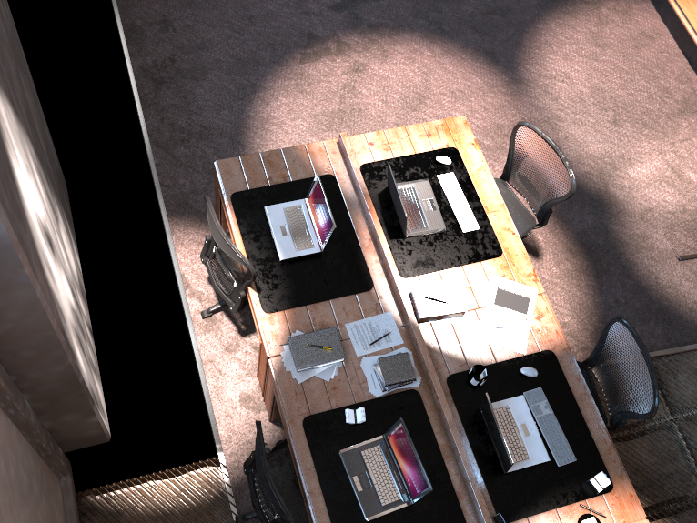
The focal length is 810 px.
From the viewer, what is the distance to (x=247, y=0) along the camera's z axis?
6.75 m

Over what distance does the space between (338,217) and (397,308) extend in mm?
688

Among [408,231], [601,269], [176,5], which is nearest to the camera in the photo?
[408,231]

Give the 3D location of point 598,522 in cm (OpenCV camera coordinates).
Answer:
(132, 138, 434)

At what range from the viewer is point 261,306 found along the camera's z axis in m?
4.66

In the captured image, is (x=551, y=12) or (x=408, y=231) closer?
(x=408, y=231)

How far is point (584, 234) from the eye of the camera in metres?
6.09

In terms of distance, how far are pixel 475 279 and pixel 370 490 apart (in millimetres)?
1451

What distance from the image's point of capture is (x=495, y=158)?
631 cm

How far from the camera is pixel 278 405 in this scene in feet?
14.8

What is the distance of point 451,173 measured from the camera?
5.26 meters

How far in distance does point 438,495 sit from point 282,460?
0.89 meters

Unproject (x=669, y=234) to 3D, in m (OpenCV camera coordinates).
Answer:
(2.40, -0.20, 6.17)

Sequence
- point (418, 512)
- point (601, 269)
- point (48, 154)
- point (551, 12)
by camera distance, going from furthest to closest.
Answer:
point (551, 12) → point (601, 269) → point (48, 154) → point (418, 512)

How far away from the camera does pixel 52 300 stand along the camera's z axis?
3.27 m

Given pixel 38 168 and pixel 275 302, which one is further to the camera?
pixel 275 302

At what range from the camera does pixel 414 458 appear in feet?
13.5

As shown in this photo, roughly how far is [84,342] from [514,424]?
2402 mm

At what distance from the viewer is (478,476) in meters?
4.38

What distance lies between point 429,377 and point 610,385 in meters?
1.15

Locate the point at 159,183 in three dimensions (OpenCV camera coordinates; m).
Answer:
(-1.37, -0.57, 5.80)

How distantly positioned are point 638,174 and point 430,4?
88.7 inches

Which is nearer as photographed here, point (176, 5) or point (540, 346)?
point (540, 346)
